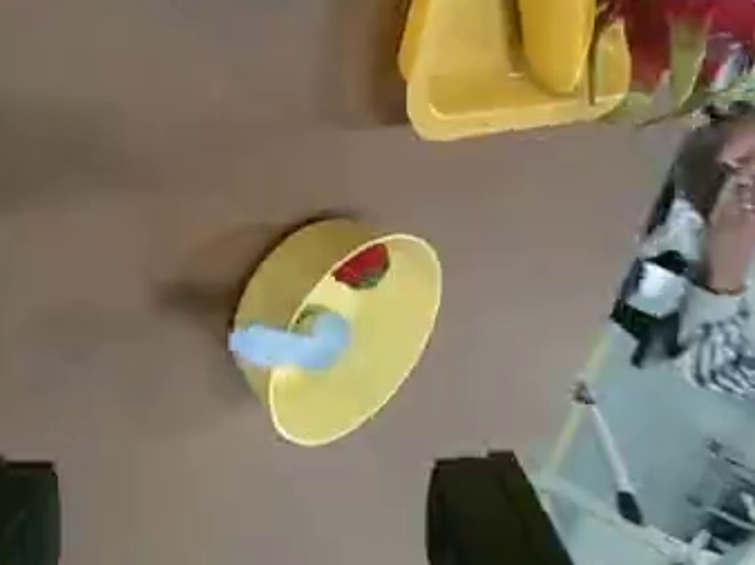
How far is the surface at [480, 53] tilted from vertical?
approximately 89°
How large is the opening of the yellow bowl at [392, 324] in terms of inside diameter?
approximately 109 mm
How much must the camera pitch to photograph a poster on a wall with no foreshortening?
approximately 33°
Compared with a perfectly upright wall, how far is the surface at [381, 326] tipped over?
approximately 37°
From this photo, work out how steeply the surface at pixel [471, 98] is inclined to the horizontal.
approximately 71°
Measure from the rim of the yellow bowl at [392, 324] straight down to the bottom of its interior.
approximately 43 mm
